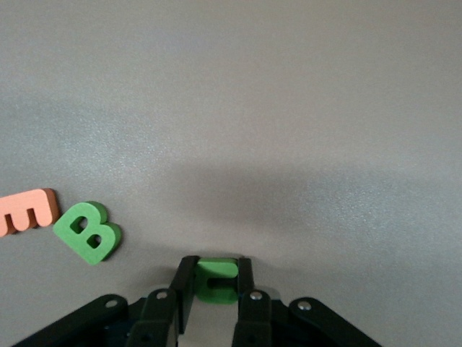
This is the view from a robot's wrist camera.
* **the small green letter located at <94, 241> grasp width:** 3.2 centimeters
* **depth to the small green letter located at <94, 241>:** 15.4 centimeters
